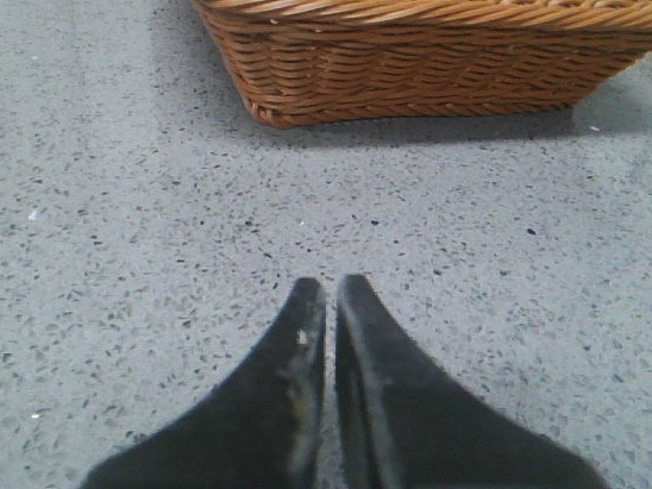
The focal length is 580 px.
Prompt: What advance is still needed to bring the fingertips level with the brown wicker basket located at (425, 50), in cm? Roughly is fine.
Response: Estimated 13 cm.

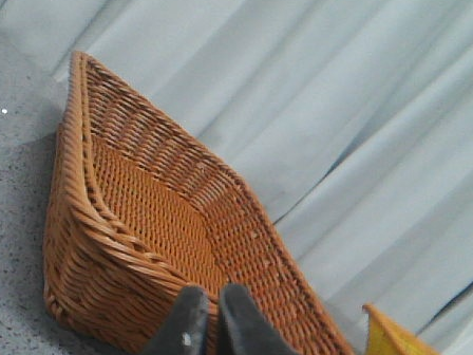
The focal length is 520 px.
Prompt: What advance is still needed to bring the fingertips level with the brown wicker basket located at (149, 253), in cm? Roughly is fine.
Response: Estimated 11 cm.

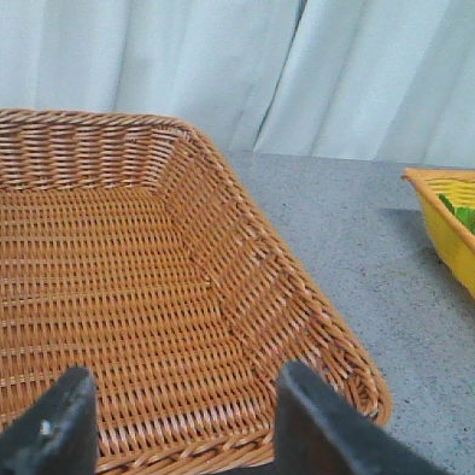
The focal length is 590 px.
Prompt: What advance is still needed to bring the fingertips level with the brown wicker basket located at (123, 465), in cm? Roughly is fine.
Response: Estimated 11 cm.

